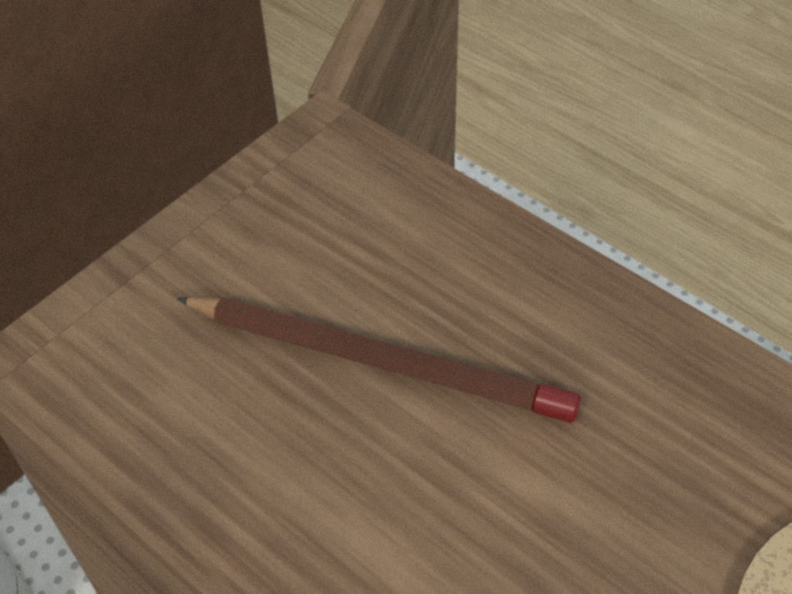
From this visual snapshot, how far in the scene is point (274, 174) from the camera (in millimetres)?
435

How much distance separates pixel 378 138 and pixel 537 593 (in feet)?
0.672

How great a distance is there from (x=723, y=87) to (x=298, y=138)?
1.607 meters

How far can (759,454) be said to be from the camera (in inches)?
13.77

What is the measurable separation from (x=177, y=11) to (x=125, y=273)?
0.550 metres

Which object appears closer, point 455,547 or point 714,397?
point 455,547

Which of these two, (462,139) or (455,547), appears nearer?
(455,547)

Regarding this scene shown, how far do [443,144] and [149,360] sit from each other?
0.392m

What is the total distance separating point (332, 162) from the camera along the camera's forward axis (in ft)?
1.437

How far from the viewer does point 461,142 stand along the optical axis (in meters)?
1.826

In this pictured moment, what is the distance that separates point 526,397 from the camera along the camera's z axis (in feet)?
1.166

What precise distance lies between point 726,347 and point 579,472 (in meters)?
0.075

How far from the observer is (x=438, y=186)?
0.428 m

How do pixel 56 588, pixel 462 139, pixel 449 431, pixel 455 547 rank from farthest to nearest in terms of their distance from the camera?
pixel 462 139 → pixel 56 588 → pixel 449 431 → pixel 455 547

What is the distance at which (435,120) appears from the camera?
686mm

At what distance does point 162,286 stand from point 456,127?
4.892 feet

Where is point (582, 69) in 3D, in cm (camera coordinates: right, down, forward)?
(33.7, -41.1, 193.6)

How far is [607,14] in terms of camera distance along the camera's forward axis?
203.2 centimetres

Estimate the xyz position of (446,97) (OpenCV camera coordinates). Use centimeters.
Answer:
(3.3, -13.2, 70.6)

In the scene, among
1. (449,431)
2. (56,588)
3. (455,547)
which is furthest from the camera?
(56,588)

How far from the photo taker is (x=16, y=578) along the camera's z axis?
59.8 cm

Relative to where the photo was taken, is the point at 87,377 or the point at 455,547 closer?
the point at 455,547

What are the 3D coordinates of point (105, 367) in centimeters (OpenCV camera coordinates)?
(-10.2, 2.5, 37.7)
